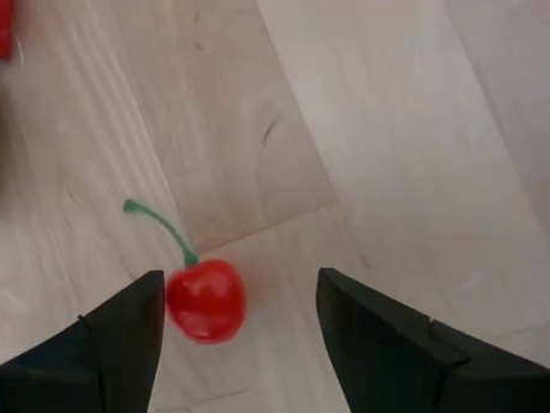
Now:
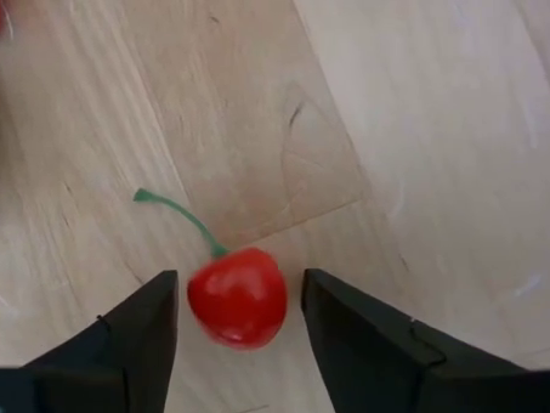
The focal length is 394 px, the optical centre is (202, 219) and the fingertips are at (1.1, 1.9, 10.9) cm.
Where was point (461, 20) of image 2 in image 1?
[412, 48]
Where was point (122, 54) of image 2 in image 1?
[118, 76]
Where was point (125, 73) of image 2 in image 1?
[121, 94]
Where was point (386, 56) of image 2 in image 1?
[348, 79]
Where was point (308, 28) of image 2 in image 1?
[280, 55]
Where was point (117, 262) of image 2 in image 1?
[113, 262]
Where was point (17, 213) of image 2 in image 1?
[25, 217]
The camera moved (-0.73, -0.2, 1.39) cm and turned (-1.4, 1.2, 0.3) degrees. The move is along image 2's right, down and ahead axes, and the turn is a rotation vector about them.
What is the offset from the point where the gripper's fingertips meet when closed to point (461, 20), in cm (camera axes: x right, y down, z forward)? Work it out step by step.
In image 1: (412, 48)
Lens distortion: small
With the camera's turn undone = (412, 48) rotated by (1.4, -1.2, -0.3) degrees = (403, 37)
Disparity in x = 403 - 461 = -58 px
Pixels from centre = 403 - 202 = 201 px
Depth = (focal length * move right - pixels from centre * move ahead) / disparity = (394 * (-0.73) - 201 * 1.39) / (-58) = (-287.62 - 279.39) / (-58) = -567.01 / (-58) = 9.8 cm
Right of the camera = (x - centre x) * depth / focal length = (461 - 202) * 9.8 / 394 = 6.4 cm
Down from the camera = (y - centre y) * depth / focal length = (20 - 219) * 9.8 / 394 = -4.9 cm
From the fingertips = (right, down, depth) - fingertips = (6.4, -4.9, 9.8) - (1.1, 1.9, 10.9) = (5.3, -6.8, -1.1) cm
Between the fingers? no
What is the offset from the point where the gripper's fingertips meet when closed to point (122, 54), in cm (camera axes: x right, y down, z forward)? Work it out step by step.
In image 1: (118, 76)
Lens distortion: small
With the camera's turn undone = (118, 76) rotated by (1.4, -1.2, -0.3) degrees = (108, 65)
Disparity in x = 108 - 122 = -14 px
Pixels from centre = 108 - 202 = -94 px
Depth = (focal length * move right - pixels from centre * move ahead) / disparity = (394 * (-0.73) - (-94) * 1.39) / (-14) = (-287.62 - (-130.66)) / (-14) = -156.96 / (-14) = 11.2 cm
Right of the camera = (x - centre x) * depth / focal length = (122 - 202) * 11.2 / 394 = -2.3 cm
Down from the camera = (y - centre y) * depth / focal length = (54 - 219) * 11.2 / 394 = -4.7 cm
From the fingertips = (right, down, depth) - fingertips = (-2.3, -4.7, 11.2) - (1.1, 1.9, 10.9) = (-3.4, -6.6, 0.3) cm
Between the fingers? no
